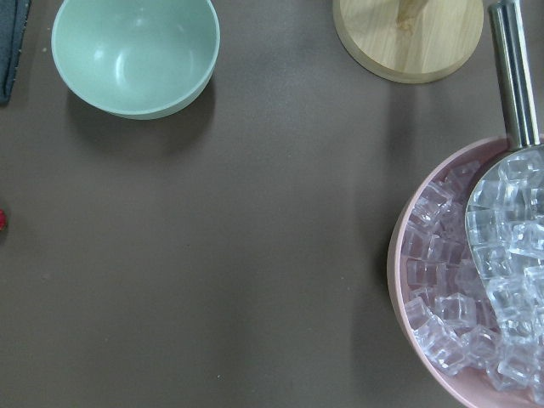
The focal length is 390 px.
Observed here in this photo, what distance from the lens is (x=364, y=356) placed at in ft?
1.13

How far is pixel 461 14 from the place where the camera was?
15.23 inches

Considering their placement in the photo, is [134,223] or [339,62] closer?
[134,223]

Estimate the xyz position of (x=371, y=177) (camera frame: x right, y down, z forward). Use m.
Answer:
(0.092, -0.024, 0.369)

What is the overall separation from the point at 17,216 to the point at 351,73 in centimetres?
33.6

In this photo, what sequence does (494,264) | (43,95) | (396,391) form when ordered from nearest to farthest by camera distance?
(494,264) < (396,391) < (43,95)

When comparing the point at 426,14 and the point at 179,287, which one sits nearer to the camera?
the point at 179,287

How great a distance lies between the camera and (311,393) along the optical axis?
0.34m

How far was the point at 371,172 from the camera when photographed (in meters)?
0.37

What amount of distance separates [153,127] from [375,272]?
24.4cm

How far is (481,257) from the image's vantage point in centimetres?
27.6

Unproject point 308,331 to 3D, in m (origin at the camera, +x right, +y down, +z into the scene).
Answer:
(0.032, 0.113, 0.345)

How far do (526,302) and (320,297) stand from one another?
15.5cm

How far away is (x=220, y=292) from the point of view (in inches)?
13.66

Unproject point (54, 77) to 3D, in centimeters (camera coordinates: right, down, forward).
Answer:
(-20.6, -11.8, 37.0)

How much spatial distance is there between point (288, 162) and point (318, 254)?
0.293 ft

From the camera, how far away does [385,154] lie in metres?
0.37

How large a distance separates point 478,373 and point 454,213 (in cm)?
12.4

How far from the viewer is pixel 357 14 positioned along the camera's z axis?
1.252ft

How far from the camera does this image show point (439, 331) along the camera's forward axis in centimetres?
28.9

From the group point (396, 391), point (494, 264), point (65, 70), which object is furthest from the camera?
point (396, 391)

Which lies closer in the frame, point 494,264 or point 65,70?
point 494,264

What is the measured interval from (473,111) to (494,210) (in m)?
0.15
